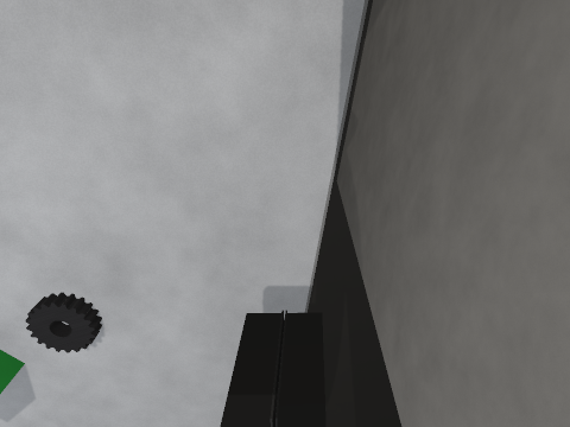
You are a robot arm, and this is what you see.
what move, relative to the hand itself, reaches pixel 64,89
Reply in plain English.
Head 0.111 m left, 0.070 m up and 0.091 m forward.

what move, relative to the hand itself, reaches pixel 183,210
Reply in plain English.
Head 0.064 m left, 0.004 m up and 0.093 m forward.

Forward distance along the gripper's pointing direction, fingertips to the gear near 59,331? Reply in plain English.
Approximately 0.083 m.

How far is pixel 513,215 beyond where the jaws currently end, along the gripper axis? Reply in plain English.
Something like 0.160 m.

